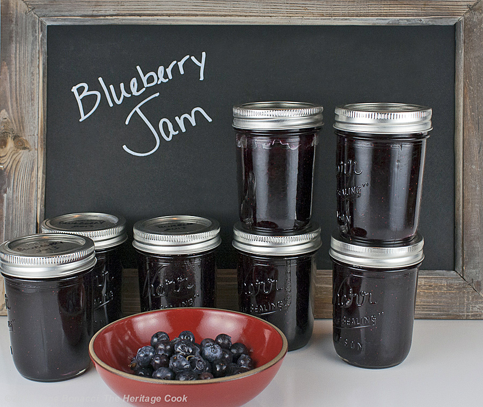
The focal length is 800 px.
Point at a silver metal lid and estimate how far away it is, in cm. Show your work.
Position in the image: (383, 118)
Edges: (336, 117), (430, 119)
Size in pixels = √((430 - 336)² + (119 - 117)²) = 94 px
Physical size ≈ 7.0 cm
Depth = focal length × physical size / size in pixels = 800 × 7.0 / 94 = 59.6 cm
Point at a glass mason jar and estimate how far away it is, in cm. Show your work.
Position in the image: (380, 170)
Edges: (375, 243), (384, 103)
Size in pixels = √((384 - 375)² + (243 - 103)²) = 140 px
Physical size ≈ 10.5 cm
Depth = focal length × physical size / size in pixels = 800 × 10.5 / 140 = 60.0 cm
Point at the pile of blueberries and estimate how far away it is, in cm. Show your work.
Position in the image: (190, 357)
Edges: (132, 359), (250, 357)
Size in pixels = √((250 - 132)² + (359 - 357)²) = 118 px
Physical size ≈ 8.6 cm
Depth = focal length × physical size / size in pixels = 800 × 8.6 / 118 = 58.3 cm
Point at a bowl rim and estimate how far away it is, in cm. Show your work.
Position in the image: (188, 382)
Edges: (90, 355), (286, 350)
Size in pixels = √((286 - 90)² + (355 - 350)²) = 196 px
Physical size ≈ 13.2 cm
Depth = focal length × physical size / size in pixels = 800 × 13.2 / 196 = 53.9 cm
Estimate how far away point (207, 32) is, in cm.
70.7
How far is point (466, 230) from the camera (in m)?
0.72
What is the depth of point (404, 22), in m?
0.70
